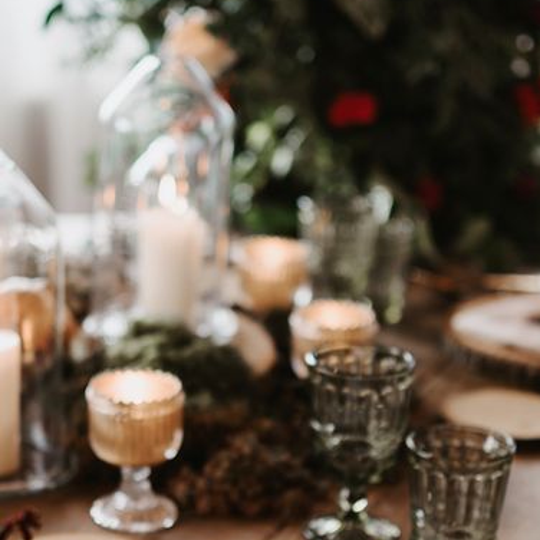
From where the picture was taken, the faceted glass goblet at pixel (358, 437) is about 159.5 centimetres away.
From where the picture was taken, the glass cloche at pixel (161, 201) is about 207.7 centimetres away.
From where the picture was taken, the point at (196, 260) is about 198.7 centimetres away.
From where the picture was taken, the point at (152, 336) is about 179.3 centimetres away.
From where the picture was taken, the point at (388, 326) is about 218.7 centimetres away.
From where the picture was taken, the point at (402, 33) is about 233.8 centimetres away.
